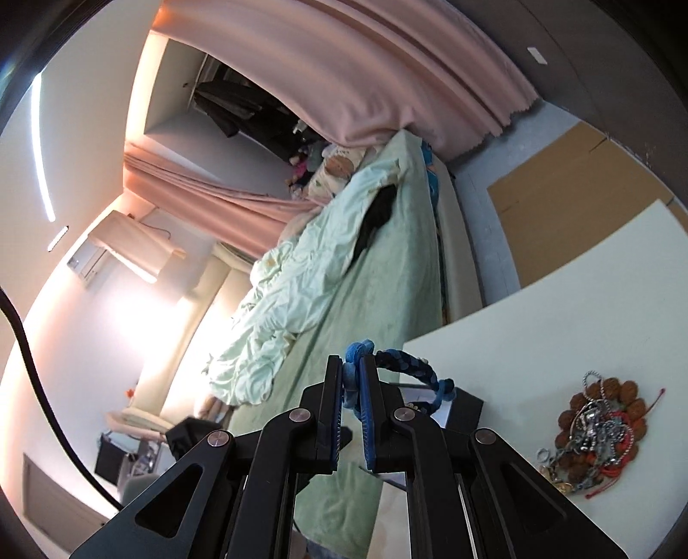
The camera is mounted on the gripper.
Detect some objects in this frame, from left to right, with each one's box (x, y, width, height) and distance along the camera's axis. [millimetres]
bed: [123, 131, 359, 428], 544 mm
pink curtain: [124, 144, 191, 114], 2124 mm
light green blanket: [206, 135, 208, 270], 1060 mm
light green blanket: [229, 132, 213, 427], 544 mm

